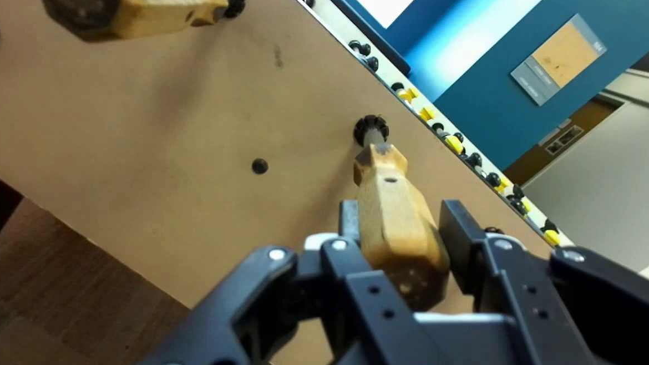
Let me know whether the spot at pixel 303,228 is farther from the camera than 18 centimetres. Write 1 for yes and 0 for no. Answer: 1
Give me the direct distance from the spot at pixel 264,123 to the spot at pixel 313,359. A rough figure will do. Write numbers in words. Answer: twenty-six centimetres
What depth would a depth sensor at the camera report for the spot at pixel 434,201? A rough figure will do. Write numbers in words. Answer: thirty-five centimetres
